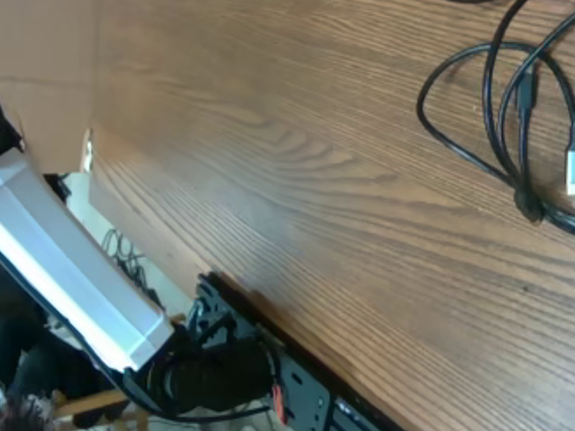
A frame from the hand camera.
- Point column 298, row 181 or point column 100, row 37: which one is nearer the camera?
= point column 298, row 181
- Which is farther out, point column 304, row 49 or point column 114, row 400?
= point column 114, row 400
- What is the direct line distance between point column 414, row 114 and point column 114, row 400, in millimeters?
= 1912
- Estimate how far from the lens point column 404, row 169 is. Use millimeters.
= 454
- What is the Euclidean distance between point column 100, row 37 and point column 397, row 284, in millimeters?
= 670
- How far off is point column 397, row 284 from whoever took this picture, in millimeters?
= 471
- Say the depth of point column 414, row 114. Use millimeters.
= 442
